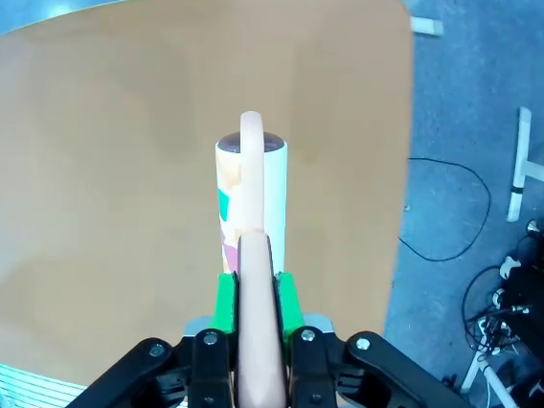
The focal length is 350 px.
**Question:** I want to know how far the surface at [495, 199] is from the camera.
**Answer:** About 119.9 centimetres

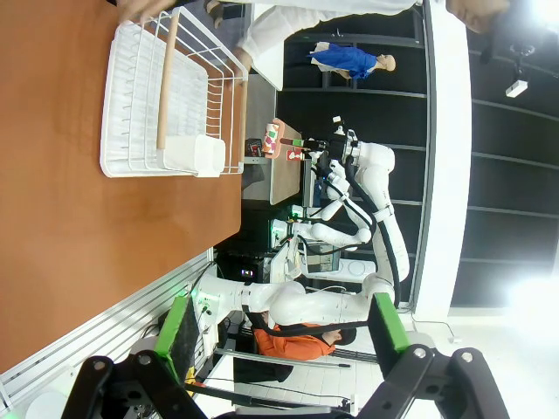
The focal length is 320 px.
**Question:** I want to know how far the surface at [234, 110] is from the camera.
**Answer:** About 113.8 centimetres

